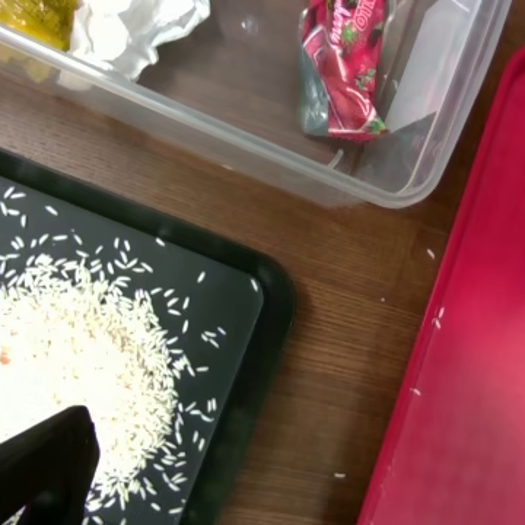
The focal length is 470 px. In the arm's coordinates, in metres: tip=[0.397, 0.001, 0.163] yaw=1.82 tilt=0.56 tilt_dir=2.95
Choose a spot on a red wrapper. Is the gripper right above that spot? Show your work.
Red wrapper: pixel (343, 22)
Going straight down, the gripper lands at: (246, 337)
Gap right in the image ≈ 0.045 m
Gap up in the image ≈ 0.168 m
Image right, in the arm's axes = (cos(yaw), sin(yaw)) = (cos(1.82), sin(1.82)) = (-0.247, 0.969)
Image up, in the arm's axes = (-sin(yaw), cos(yaw)) = (-0.969, -0.247)
Move = gap right × image right + gap up × image up = 0.045 × (-0.247, 0.969) + 0.168 × (-0.969, -0.247) = (-0.174, 0.002) m
Goal = tip + move = (0.397, 0.001) + (-0.174, 0.002) = (0.223, 0.003) m
Length of the move = √((-0.174)² + 0.002²) = 0.174 m
Lined up (within 0.02 m)? 0.174 ≥ 0.02, so no
